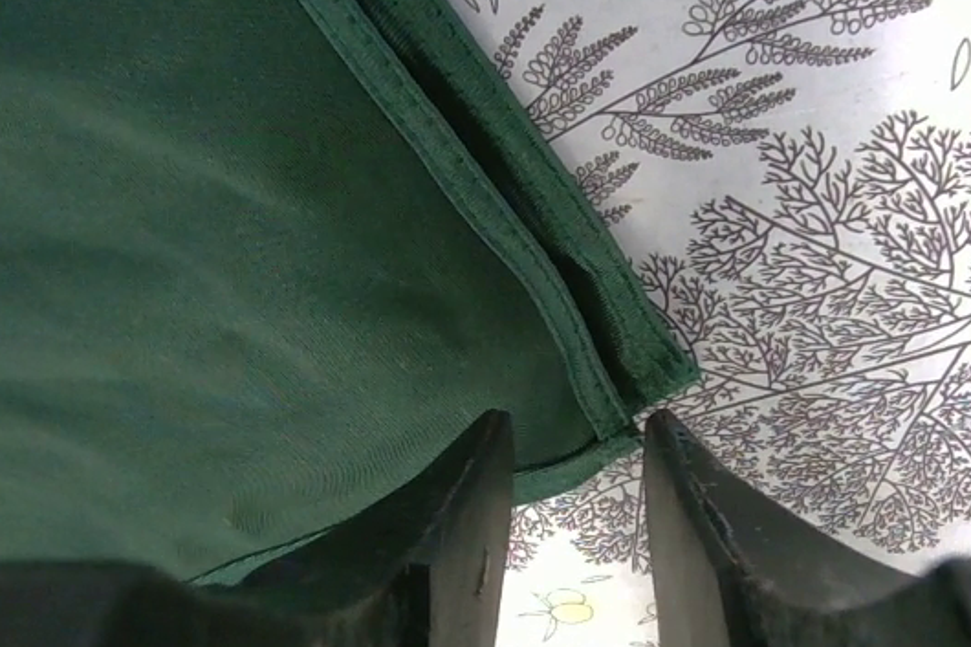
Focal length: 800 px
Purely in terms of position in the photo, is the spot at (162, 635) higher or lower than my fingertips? Lower
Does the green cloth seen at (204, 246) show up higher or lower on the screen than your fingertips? Higher
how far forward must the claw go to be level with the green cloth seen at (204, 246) 2.0 centimeters
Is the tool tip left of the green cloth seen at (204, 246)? Nope
